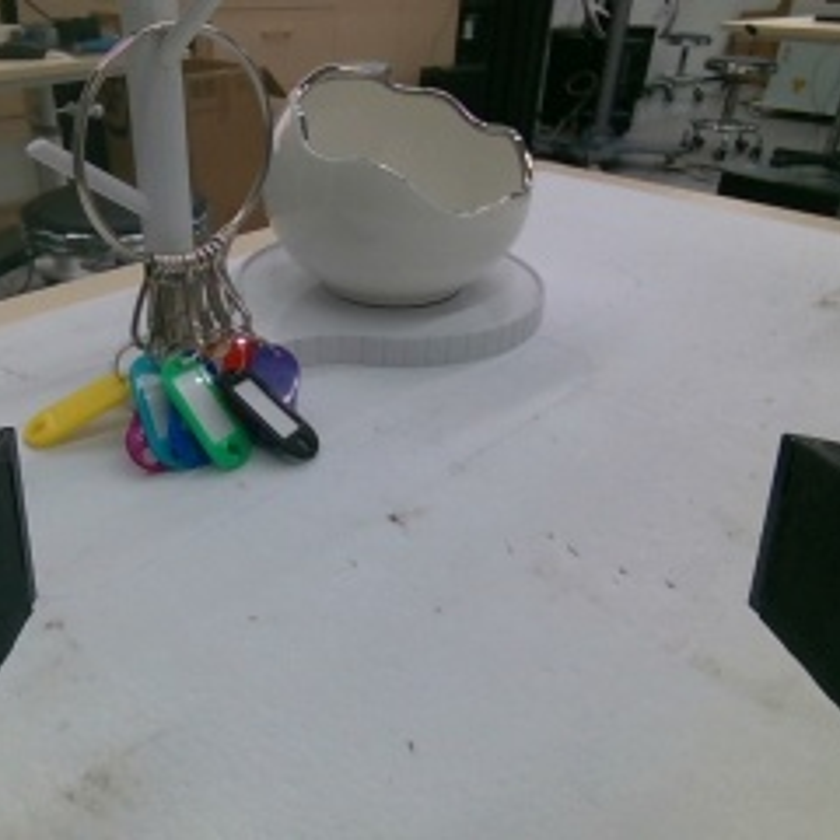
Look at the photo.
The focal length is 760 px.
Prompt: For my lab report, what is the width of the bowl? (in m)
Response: The real width of the bowl is roughly 0.121 meters.

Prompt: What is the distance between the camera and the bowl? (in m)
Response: In camera coordinates, the bowl has a depth of 0.341 meters.

